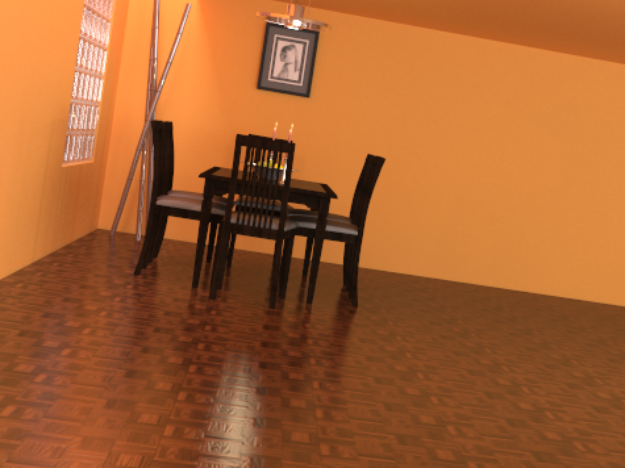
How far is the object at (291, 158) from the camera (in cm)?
615.6
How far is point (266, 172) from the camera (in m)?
6.38
